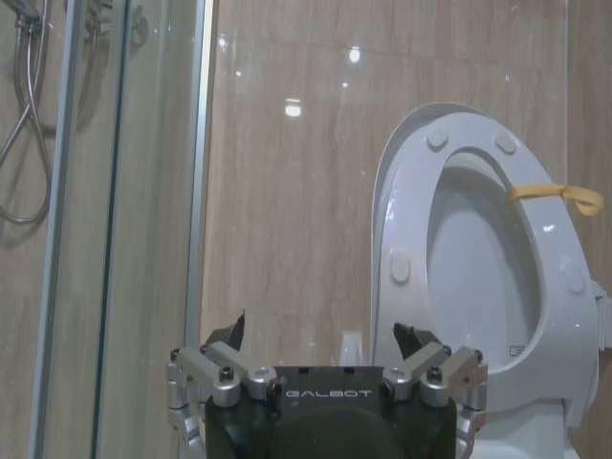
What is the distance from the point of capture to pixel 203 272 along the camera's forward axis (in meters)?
0.813

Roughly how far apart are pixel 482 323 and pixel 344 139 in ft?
1.669

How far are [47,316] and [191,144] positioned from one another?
50.6cm

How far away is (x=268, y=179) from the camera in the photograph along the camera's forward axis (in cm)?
86.7

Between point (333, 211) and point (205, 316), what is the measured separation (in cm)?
40.5

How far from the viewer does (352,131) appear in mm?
891

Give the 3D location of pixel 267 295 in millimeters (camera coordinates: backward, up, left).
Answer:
(-832, -126, 107)

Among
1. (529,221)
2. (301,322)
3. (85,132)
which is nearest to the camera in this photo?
(85,132)

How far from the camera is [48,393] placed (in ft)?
1.207

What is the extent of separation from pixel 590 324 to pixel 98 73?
0.784 metres

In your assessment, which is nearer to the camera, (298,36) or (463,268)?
(463,268)

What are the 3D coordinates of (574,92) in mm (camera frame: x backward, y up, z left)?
(-902, 313, -796)

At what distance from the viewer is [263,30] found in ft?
2.940

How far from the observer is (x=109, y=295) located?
1.424 ft

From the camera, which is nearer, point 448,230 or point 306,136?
point 448,230

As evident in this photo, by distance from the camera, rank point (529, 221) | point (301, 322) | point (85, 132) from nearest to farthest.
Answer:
point (85, 132) < point (529, 221) < point (301, 322)

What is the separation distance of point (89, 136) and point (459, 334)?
65.0cm

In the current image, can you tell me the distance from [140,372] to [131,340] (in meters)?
0.079

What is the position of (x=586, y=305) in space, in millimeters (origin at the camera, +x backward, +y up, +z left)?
(-466, -84, -431)

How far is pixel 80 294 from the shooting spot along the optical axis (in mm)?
402

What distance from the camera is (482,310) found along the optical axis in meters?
0.576

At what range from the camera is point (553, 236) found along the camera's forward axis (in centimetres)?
52.9

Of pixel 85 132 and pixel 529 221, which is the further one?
pixel 529 221
